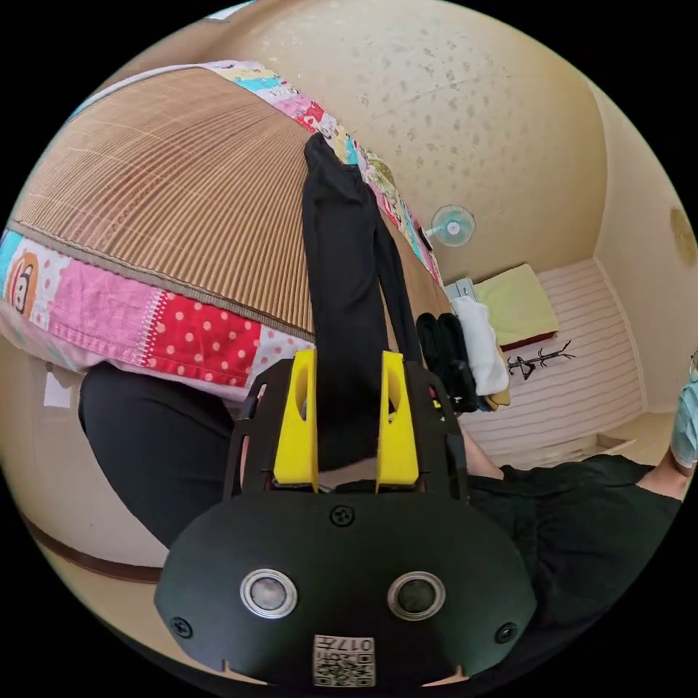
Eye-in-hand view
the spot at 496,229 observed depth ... 162.7 centimetres
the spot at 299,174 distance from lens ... 38.9 centimetres
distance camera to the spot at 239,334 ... 22.0 centimetres
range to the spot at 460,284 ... 232.1 centimetres
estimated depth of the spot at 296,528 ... 4.2 centimetres
